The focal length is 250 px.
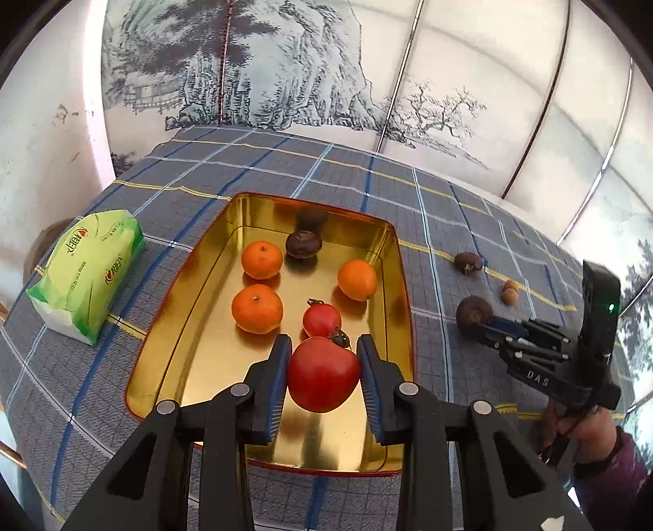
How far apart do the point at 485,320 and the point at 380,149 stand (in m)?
0.648

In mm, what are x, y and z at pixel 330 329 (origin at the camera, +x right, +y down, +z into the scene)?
(5, 40, 192)

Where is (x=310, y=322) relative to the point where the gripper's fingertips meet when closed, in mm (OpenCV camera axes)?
(-11, 0, 61)

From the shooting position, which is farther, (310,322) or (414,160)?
(414,160)

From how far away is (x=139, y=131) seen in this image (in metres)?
0.570

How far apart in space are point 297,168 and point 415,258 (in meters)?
0.263

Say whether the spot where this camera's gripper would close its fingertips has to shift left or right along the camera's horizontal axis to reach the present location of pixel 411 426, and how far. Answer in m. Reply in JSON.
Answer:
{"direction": "right", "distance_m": 0.026}

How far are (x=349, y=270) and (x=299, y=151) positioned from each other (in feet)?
1.229

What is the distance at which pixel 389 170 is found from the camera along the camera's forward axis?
1.654ft

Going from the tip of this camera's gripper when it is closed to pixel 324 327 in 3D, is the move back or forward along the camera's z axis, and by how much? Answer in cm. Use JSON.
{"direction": "forward", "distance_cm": 6.0}

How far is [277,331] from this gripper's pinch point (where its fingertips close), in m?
0.087

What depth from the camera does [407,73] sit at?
1.648 feet

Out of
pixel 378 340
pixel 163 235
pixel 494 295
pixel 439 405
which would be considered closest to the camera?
pixel 439 405

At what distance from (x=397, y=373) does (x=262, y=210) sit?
0.231 m

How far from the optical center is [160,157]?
398mm

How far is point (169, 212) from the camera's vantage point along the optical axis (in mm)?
284

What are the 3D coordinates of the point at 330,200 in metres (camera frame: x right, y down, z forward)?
(0.008, -0.114, 0.362)

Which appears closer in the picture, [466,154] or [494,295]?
[494,295]

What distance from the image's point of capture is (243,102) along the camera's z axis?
0.567m

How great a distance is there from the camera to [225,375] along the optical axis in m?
0.172

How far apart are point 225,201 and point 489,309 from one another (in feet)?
1.149

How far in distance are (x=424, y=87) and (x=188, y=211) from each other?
0.691 metres

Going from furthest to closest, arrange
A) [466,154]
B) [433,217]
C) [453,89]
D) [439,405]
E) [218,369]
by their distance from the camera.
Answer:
[466,154] → [453,89] → [433,217] → [218,369] → [439,405]

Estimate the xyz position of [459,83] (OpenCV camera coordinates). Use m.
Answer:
(0.389, -0.561, 0.485)

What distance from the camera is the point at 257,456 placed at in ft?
0.446

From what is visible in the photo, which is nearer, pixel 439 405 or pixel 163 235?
pixel 439 405

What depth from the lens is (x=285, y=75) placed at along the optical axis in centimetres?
51.7
